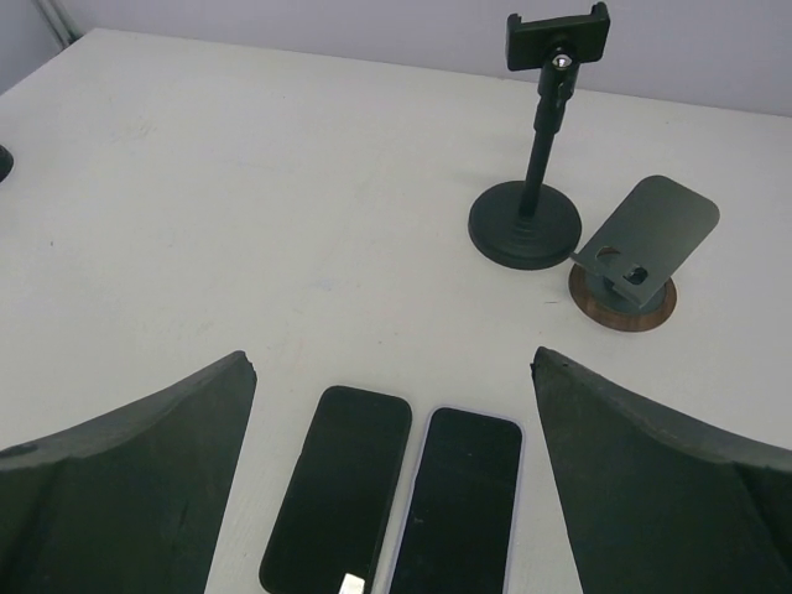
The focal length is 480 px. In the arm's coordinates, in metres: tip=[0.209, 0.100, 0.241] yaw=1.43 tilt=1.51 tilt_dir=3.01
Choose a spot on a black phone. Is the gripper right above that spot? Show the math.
Black phone: pixel (328, 532)
Spot straight below the gripper: (412, 521)
Error right in the image ≈ -0.058 m
Error up in the image ≈ -0.006 m
Image right, in the arm's axes = (cos(yaw), sin(yaw)) = (cos(1.43), sin(1.43)) = (0.140, 0.990)
Image up, in the arm's axes = (-sin(yaw), cos(yaw)) = (-0.990, 0.140)
Move = error right × image right + error up × image up = -0.058 × (0.140, 0.990) + (-0.006) × (-0.990, 0.140) = (-0.002, -0.058) m
Goal = tip + move = (0.209, 0.100) + (-0.002, -0.058) = (0.207, 0.042) m
Length of the move = √((-0.002)² + (-0.058)²) = 0.058 m
Lined up (within 0.02 m)? 0.058 ≥ 0.02, so no
